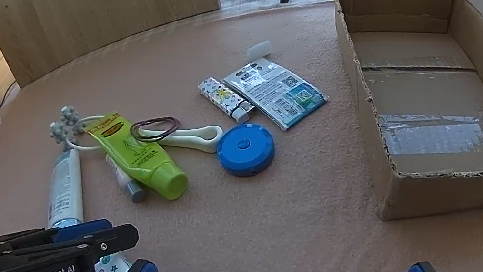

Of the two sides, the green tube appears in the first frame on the left.
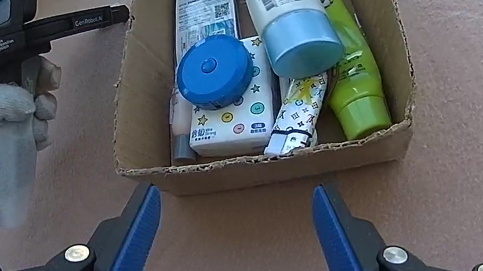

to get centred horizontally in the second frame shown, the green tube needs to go left.
